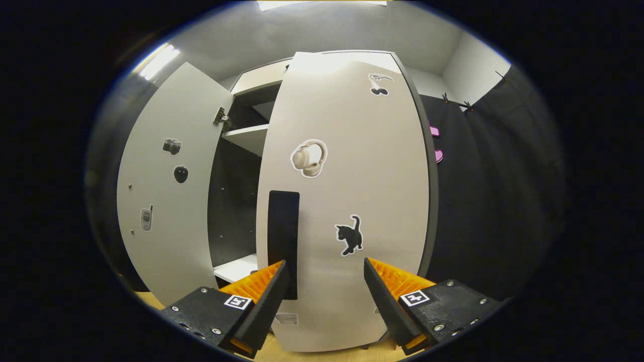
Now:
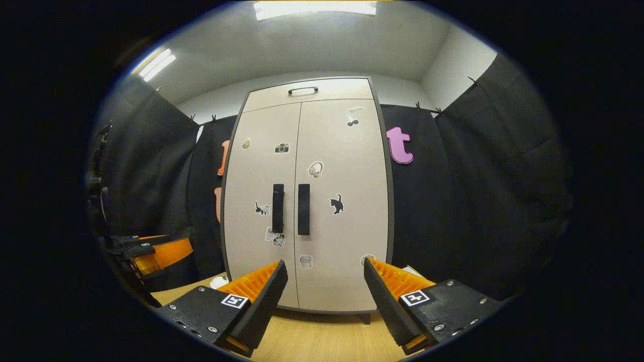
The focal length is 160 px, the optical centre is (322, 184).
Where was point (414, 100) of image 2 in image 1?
[440, 92]
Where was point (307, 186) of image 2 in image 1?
[296, 196]
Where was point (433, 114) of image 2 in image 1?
[462, 108]
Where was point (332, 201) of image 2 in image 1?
[338, 223]
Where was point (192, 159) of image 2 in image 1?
hidden
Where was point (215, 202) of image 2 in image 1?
hidden
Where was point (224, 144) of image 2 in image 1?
hidden
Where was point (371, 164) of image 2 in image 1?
[407, 163]
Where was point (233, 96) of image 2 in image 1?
hidden
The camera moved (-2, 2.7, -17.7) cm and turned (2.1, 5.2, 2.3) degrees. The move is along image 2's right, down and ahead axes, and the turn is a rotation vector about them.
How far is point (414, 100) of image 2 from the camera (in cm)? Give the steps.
Same point in image 1: (440, 92)
Lens distortion: too large to triangulate
Estimated depth ≈ 144.2 cm
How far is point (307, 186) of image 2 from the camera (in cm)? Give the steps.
Same point in image 1: (296, 196)
Lens distortion: small
Without the rotation = (296, 196) rotated by (-2.1, -5.2, -2.3) degrees = (281, 204)
Disparity in x = 281 − 307 = -26 px
Pixels from centre = 281 − 322 = -41 px
Depth = (focal length × move right − pixels from centre × move ahead) / disparity = (160 × (-2) − (-41) × (-17.7)) / (-26) = (-320 − 725.7) / (-26) = -1045.7 / (-26) = 40.2 cm
